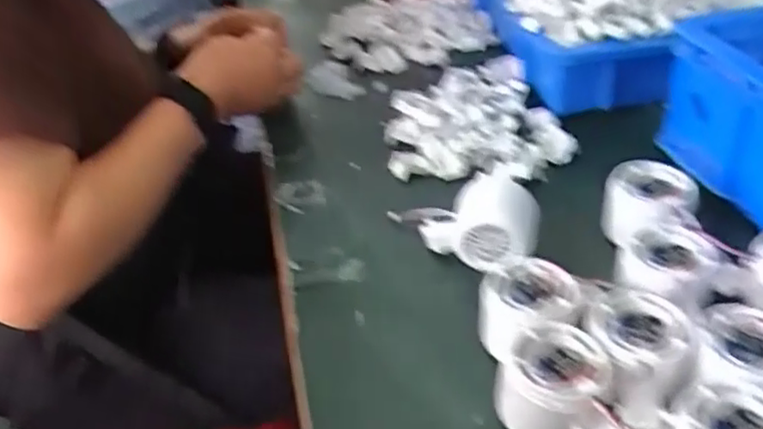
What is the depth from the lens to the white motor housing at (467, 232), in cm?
54.7
